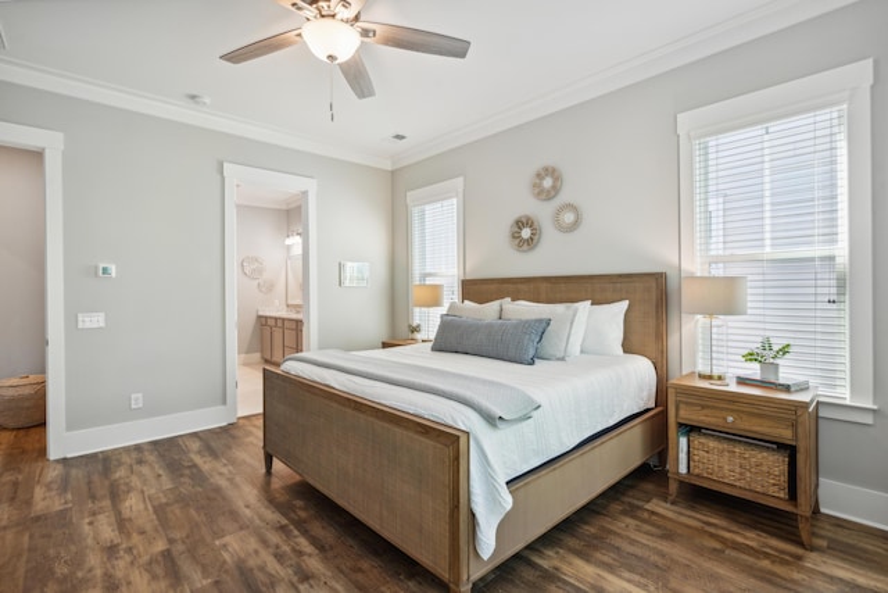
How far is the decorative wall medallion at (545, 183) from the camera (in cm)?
377.9
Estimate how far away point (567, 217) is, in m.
3.646
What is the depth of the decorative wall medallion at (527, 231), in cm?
395.7
